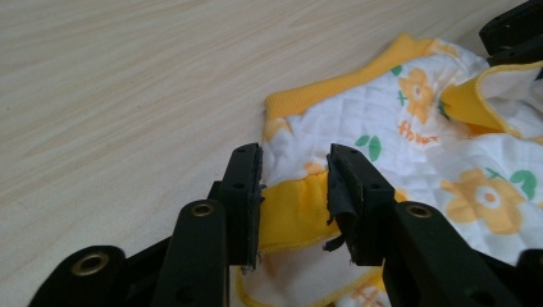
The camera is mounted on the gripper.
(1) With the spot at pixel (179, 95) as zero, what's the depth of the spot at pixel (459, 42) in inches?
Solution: 1.7 inches.
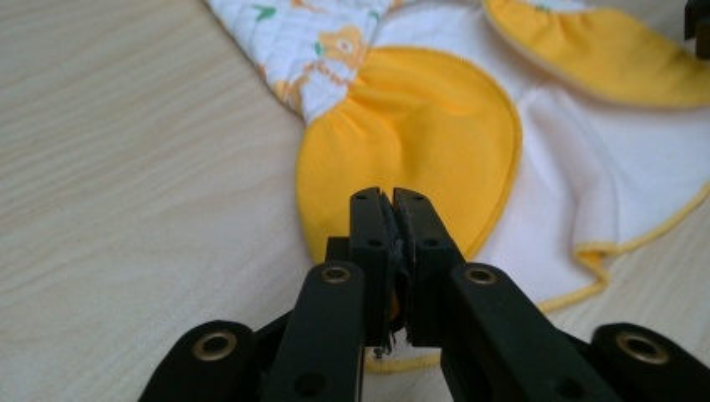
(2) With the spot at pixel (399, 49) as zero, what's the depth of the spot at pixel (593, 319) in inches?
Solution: -2.1 inches.
